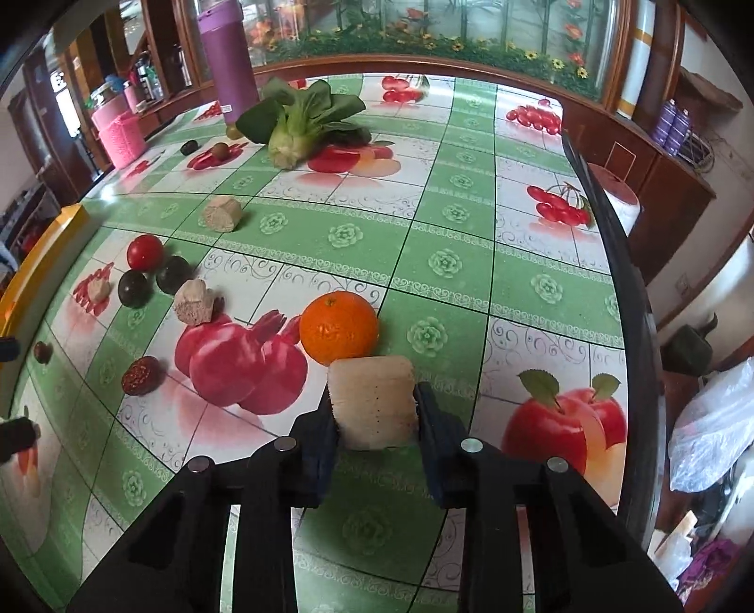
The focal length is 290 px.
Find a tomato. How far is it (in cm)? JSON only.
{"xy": [145, 251], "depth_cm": 16.0}
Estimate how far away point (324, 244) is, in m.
0.18
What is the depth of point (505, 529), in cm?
4.5
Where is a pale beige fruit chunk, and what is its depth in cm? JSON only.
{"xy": [372, 401], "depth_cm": 9.5}
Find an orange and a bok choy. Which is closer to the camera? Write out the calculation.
Orange: at (340, 328), depth ≈ 11.9 cm
Bok choy: at (297, 123), depth ≈ 22.1 cm
Comparison: 11.9 < 22.1
Closer: orange
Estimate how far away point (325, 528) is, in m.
0.10
